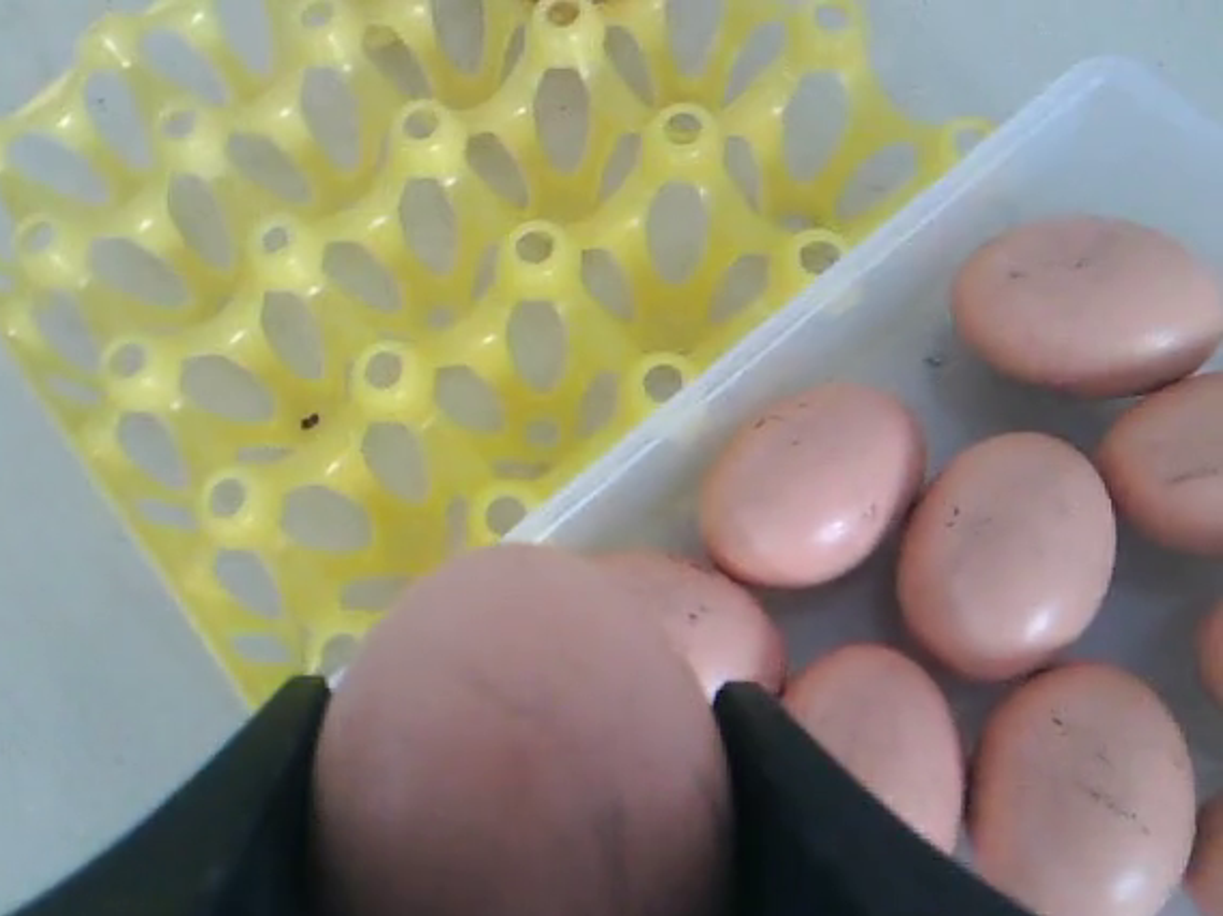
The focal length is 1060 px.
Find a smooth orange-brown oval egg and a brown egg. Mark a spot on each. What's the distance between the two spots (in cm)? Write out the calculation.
Smooth orange-brown oval egg: at (871, 708), depth: about 22.7 cm
Brown egg: at (1086, 306), depth: about 23.6 cm
Offset across the image: about 10.0 cm
Depth offset = 23.6 - 22.7 = 0.9 cm
Total distance = sqrt(offset across the image^2 + depth offset^2) = sqrt(10.0^2 + 0.9^2) = 10.0 cm
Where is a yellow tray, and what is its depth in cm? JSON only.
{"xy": [336, 274], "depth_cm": 28.3}
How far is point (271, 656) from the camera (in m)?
0.266
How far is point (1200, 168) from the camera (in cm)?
27.5
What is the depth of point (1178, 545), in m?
0.237
